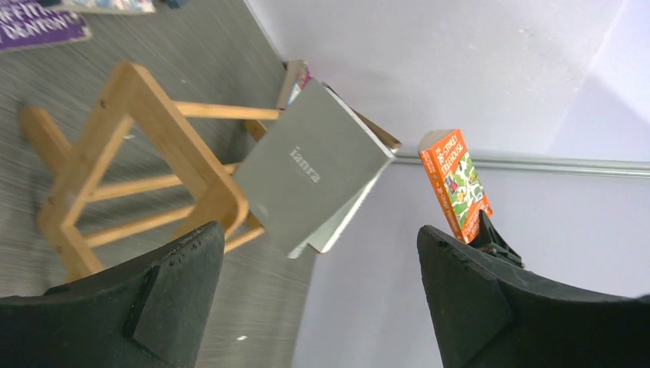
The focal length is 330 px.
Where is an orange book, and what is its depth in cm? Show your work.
Location: (450, 168)
Edge pixels: (435, 130), (476, 233)
Size in pixels = √((476 - 435)² + (233 - 130)²) = 111 px
Actual size ≈ 21.7 cm
Depth = focal length × actual size / size in pixels = 330 × 21.7 / 111 = 64.5 cm
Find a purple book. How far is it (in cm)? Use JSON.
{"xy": [34, 27], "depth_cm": 28.2}
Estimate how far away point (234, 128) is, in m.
0.582
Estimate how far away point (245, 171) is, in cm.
50.4
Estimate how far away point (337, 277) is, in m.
0.953
